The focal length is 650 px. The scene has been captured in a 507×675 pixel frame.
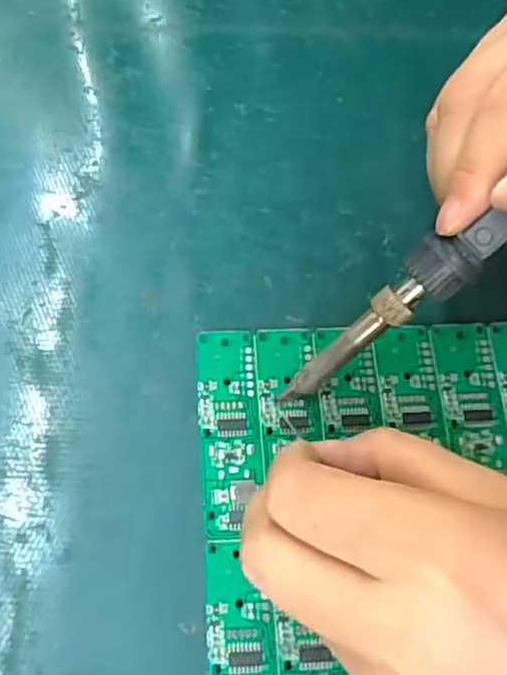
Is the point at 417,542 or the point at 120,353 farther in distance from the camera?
the point at 120,353

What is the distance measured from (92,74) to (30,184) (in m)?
0.059

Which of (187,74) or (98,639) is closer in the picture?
(98,639)

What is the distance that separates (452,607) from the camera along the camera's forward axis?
0.151m

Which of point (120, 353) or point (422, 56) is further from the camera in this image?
point (422, 56)

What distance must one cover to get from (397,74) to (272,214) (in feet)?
0.307

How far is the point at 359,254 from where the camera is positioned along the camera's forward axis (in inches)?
10.44

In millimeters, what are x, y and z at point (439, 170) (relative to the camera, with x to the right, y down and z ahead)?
(59, -54, 206)

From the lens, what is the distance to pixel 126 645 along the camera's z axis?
0.222 meters

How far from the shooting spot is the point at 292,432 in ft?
0.765

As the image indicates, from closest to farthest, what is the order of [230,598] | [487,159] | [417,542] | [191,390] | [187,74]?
[417,542] < [487,159] < [230,598] < [191,390] < [187,74]

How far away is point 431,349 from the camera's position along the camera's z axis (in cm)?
24.6

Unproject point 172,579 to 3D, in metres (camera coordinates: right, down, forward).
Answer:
(-0.028, 0.078, 0.228)

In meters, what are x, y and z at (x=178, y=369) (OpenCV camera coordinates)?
(-0.028, 0.010, 0.245)

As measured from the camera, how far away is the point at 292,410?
23.5cm

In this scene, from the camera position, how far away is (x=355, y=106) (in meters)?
0.281

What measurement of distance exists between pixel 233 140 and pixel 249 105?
0.064 feet

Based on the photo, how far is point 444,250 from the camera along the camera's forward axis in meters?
0.203

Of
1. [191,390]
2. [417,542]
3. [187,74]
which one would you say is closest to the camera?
[417,542]

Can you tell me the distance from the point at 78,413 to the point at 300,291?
9.6cm

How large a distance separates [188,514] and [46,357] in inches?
3.02

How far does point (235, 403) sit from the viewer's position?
0.233m

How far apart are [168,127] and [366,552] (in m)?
0.187
